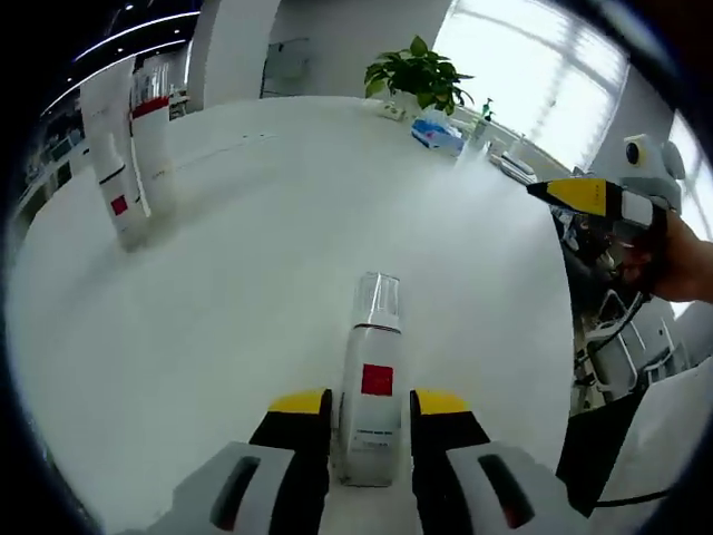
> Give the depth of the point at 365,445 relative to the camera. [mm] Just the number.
82
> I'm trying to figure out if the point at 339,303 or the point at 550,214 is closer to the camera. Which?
point at 339,303
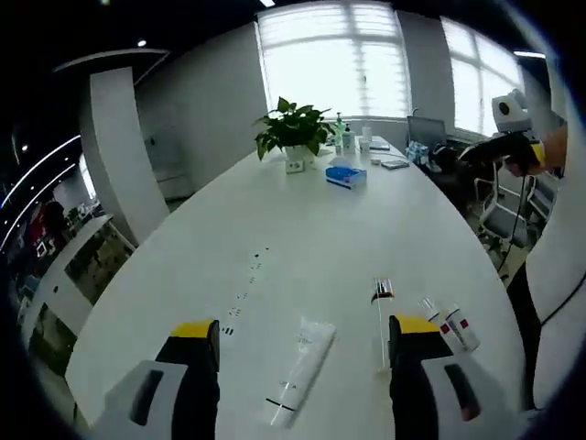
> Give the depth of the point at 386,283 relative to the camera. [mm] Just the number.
298
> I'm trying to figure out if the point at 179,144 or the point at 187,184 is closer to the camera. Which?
point at 179,144
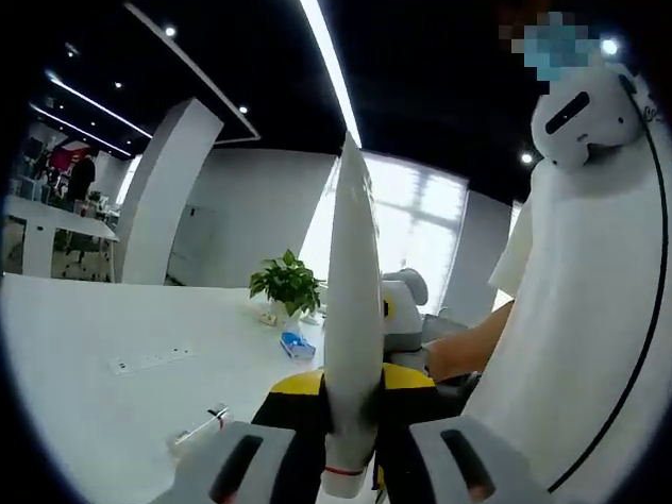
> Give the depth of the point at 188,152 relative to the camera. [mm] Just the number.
2101
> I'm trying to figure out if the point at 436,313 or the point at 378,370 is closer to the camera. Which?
point at 378,370
